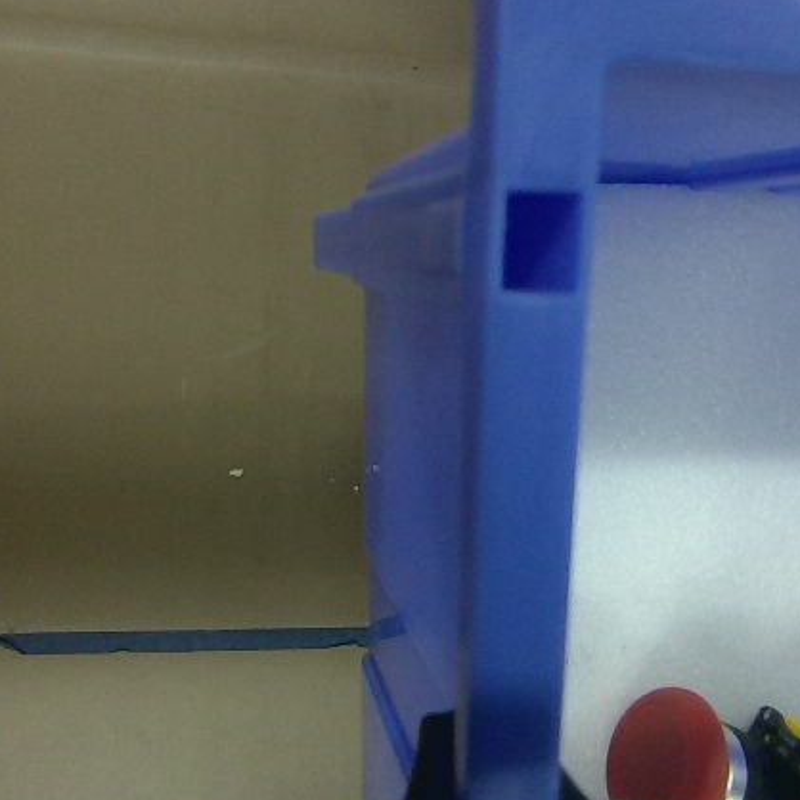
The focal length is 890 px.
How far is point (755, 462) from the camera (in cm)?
22.7
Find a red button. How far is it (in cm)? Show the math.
Pixel: (668, 749)
Opposite edges: (612, 731), (730, 777)
Apparent size = sqrt((730 - 612)^2 + (777 - 731)^2) = 127 px
True size ≈ 3.0 cm
Distance = focal length * true size / apparent size = 890 * 3.0 / 127 = 21.0 cm
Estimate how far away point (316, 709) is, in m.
0.396
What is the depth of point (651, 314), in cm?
21.2
